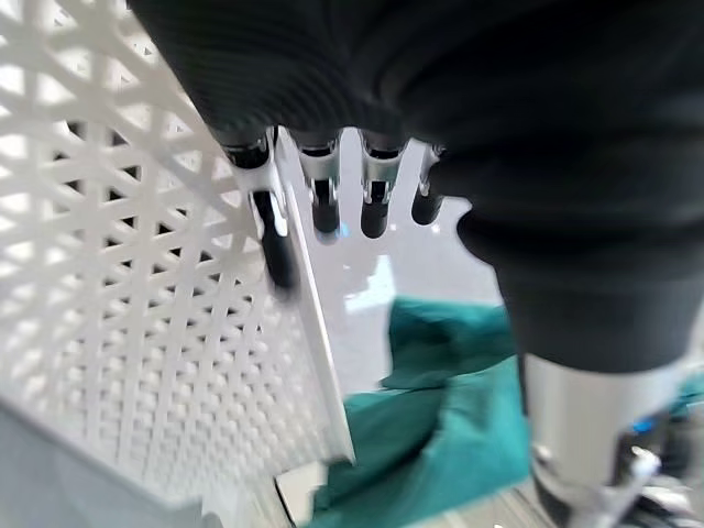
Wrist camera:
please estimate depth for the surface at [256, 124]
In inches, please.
3.5
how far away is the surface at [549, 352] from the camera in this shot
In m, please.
0.070
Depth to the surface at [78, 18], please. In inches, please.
3.5
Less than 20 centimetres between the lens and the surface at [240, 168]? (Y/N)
Y
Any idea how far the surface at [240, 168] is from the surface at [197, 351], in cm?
11.2
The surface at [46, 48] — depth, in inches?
3.6
